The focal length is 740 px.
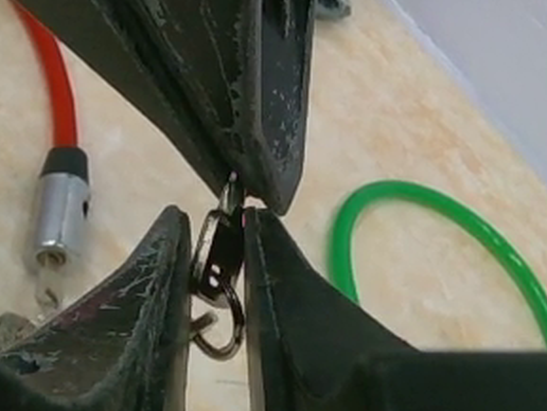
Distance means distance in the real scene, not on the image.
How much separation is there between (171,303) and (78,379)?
1.24 inches

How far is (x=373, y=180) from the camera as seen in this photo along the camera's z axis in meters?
0.507

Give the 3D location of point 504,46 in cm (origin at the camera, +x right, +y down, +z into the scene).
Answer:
(20.6, -14.3, 65.9)

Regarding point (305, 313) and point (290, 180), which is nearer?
point (305, 313)

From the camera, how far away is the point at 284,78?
0.139 m

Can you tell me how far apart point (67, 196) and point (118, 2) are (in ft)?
0.722

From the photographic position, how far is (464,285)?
493mm

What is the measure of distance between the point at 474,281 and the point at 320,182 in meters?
0.123

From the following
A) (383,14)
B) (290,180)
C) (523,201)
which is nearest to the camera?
(290,180)

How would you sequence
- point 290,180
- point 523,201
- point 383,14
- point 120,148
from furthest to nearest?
point 383,14
point 523,201
point 120,148
point 290,180

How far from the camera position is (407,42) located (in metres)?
0.680

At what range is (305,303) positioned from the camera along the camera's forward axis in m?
0.096

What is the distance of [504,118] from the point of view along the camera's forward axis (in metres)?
0.676

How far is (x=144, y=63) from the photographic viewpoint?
0.119 m

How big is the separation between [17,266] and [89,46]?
215 mm

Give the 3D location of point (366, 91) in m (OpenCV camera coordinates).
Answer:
(0.072, -0.090, 0.579)

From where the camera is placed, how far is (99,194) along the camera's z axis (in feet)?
1.189

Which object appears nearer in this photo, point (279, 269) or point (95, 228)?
point (279, 269)

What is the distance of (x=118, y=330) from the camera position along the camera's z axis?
8.7 cm

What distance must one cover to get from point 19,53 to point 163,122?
290mm

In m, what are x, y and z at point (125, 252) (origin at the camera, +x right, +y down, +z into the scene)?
(-0.070, 0.022, 0.351)

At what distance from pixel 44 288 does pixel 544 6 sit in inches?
19.64

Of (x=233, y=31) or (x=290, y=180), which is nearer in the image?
(x=233, y=31)
